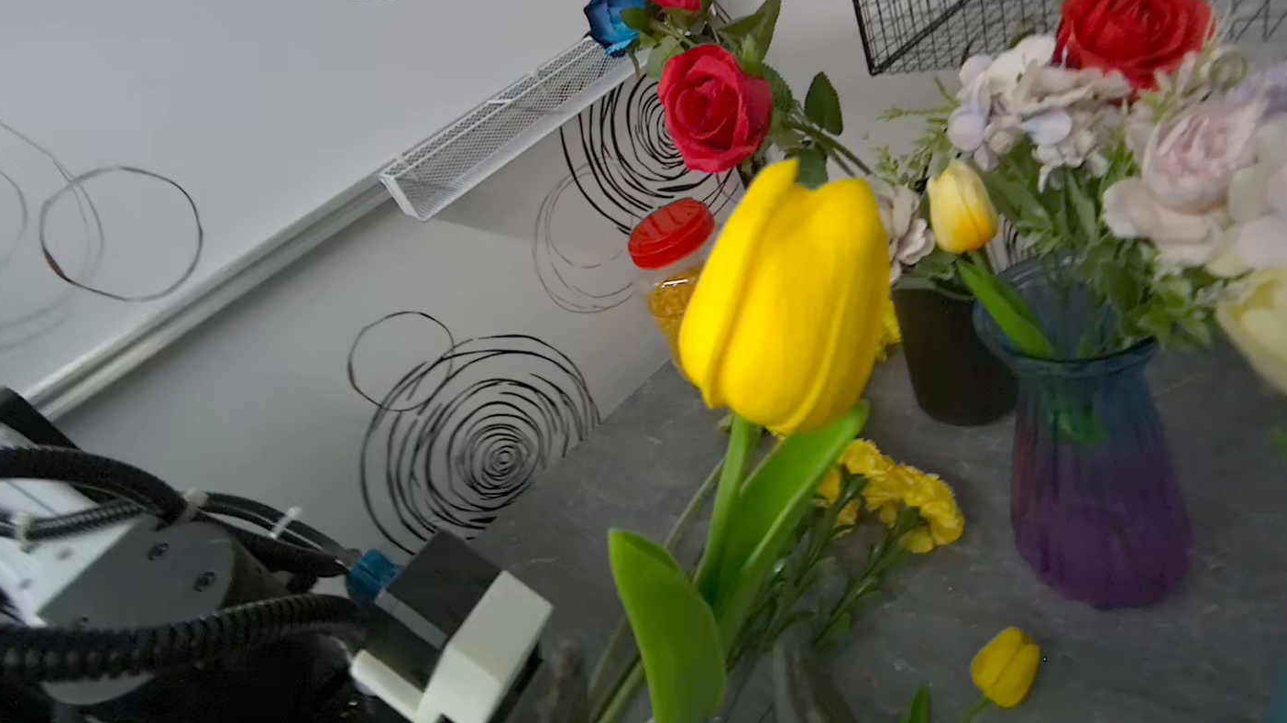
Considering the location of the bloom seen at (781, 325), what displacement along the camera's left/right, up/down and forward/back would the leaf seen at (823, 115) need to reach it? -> left: 8.0 centimetres, down: 13.2 centimetres and back: 31.2 centimetres
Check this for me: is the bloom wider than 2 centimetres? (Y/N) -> Y
